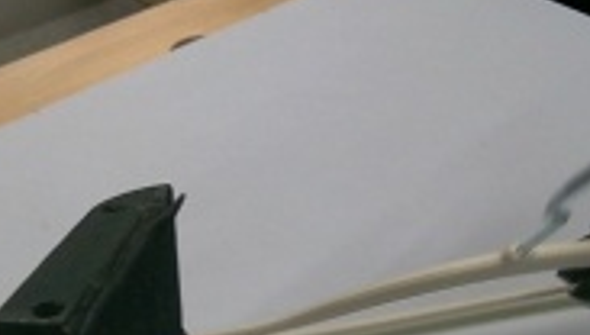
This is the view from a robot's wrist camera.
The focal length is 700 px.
What's the range from the camera to the surface at [514, 98]?
a) 74.2 centimeters
b) 47.6 centimeters
c) 115.6 centimeters
d) 180.2 centimeters
b
Tell me how far into the scene the surface at [301, 320] sits, measured from the camera.
a) 21.7 centimeters
b) 14.9 centimeters
c) 31.6 centimeters
c
Is it more than 9 centimeters from the camera to the surface at [17, 310]?
a) Yes
b) No
b
Tell me the distance from the camera to the surface at [382, 210].
a) 19.1 centimeters
b) 39.0 centimeters
b
i need the depth for the surface at [8, 130]
a) 43.9 centimeters
b) 22.7 centimeters
a
Say the depth of the surface at [572, 172].
a) 20.2 centimeters
b) 85.7 centimeters
c) 41.6 centimeters
d) 176.4 centimeters
c
Distance of the surface at [449, 210] from the lens?
a) 39.0 centimeters
b) 26.8 centimeters
a
Between the surface at [572, 172] and the surface at [8, 130], how far is it?
a) 13.4 centimeters
b) 8.3 centimeters
c) 34.6 centimeters
d) 21.5 centimeters
c
